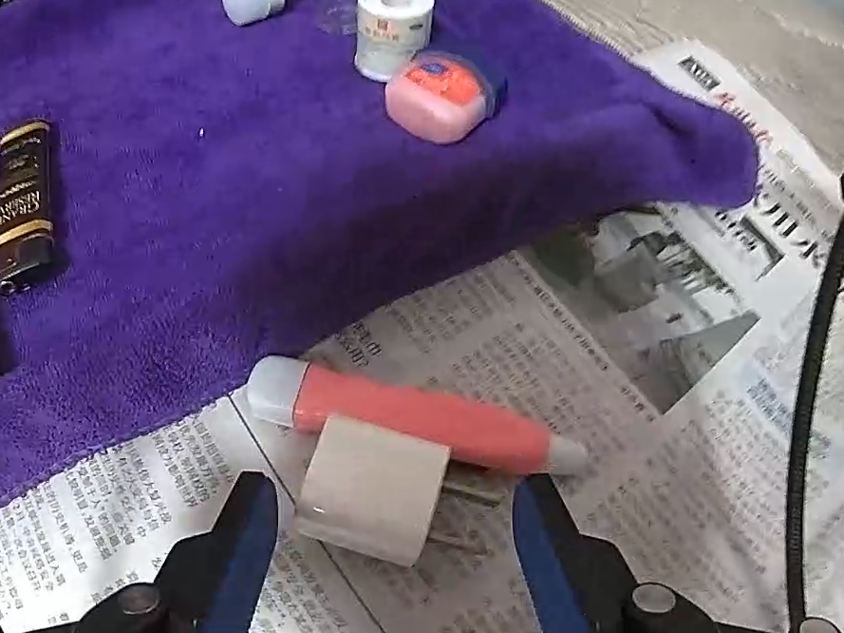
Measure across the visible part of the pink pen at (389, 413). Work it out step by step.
Real size ≈ 8.8 cm
Edge pixels: (247, 384), (586, 454)
Size in pixels = √((586 - 247)² + (454 - 384)²) = 346 px
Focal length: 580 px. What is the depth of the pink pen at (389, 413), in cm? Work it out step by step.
Distance = focal length · real size / size in pixels = 580 · 8.8 / 346 = 14.8 cm
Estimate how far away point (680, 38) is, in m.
0.244
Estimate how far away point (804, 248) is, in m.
0.189
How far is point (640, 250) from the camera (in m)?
0.184
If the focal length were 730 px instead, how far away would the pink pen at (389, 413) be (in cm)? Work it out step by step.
Distance = focal length · real size / size in pixels = 730 · 8.8 / 346 = 18.6 cm
